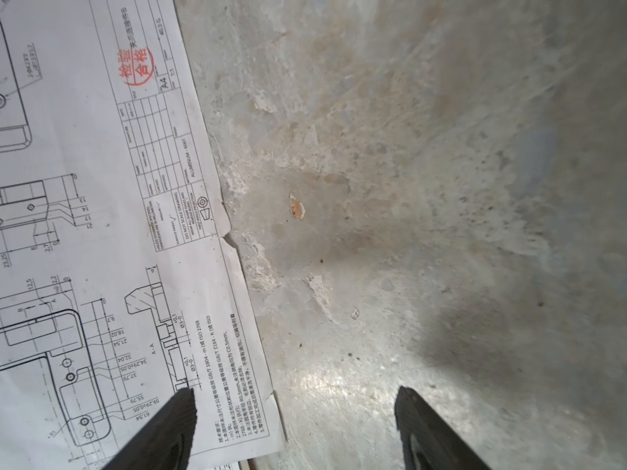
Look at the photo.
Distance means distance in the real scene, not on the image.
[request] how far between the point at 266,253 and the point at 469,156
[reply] About 99 mm
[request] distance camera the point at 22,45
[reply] About 146 mm
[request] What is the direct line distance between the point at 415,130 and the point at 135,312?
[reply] About 172 mm
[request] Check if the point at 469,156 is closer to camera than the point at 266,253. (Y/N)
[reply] Y
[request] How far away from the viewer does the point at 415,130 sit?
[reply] About 105 mm
